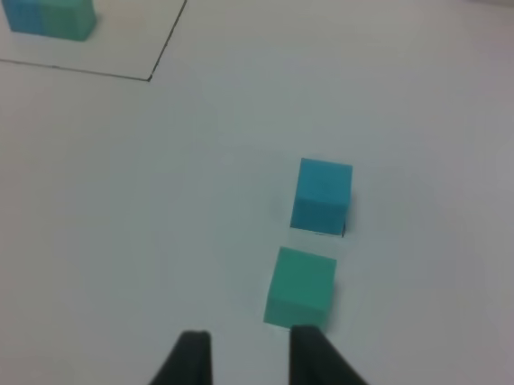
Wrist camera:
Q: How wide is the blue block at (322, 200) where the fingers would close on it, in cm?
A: About 3.8 centimetres
